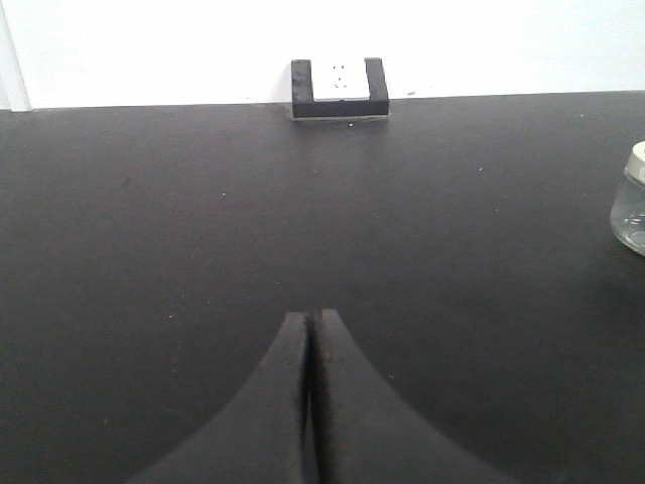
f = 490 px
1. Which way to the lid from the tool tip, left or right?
right
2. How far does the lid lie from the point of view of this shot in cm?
39.3 cm
